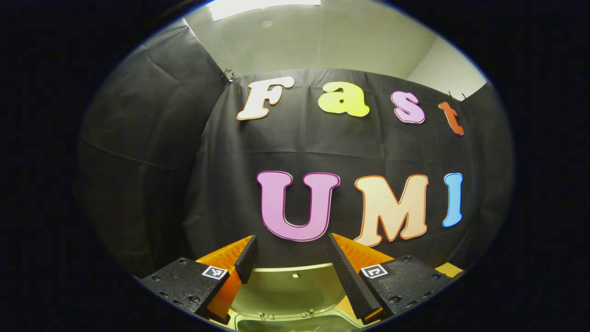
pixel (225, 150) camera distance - 59.5cm
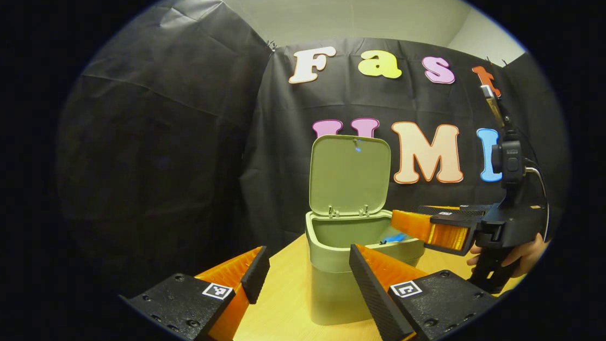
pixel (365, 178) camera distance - 37.0cm
